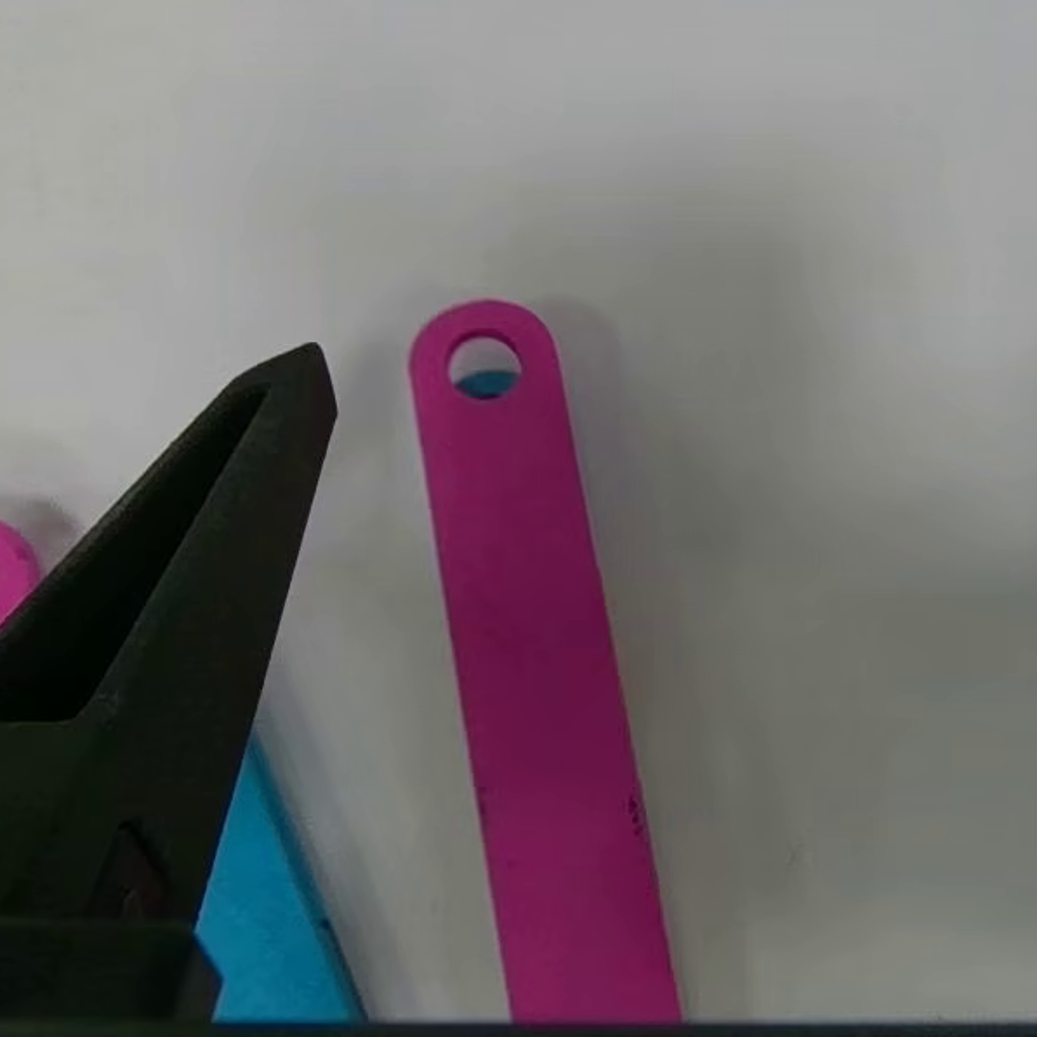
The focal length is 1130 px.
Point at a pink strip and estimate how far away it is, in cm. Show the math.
Location: (523, 591)
Edge pixels: (460, 682), (614, 654)
Size in pixels = sqrt((614 - 460)^2 + (682 - 654)^2) = 157 px
True size ≈ 1.9 cm
Depth = focal length * true size / size in pixels = 1130 * 1.9 / 157 = 13.7 cm
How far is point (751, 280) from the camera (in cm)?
17.1
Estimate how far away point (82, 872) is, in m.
0.072
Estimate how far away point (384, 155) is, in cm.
16.9
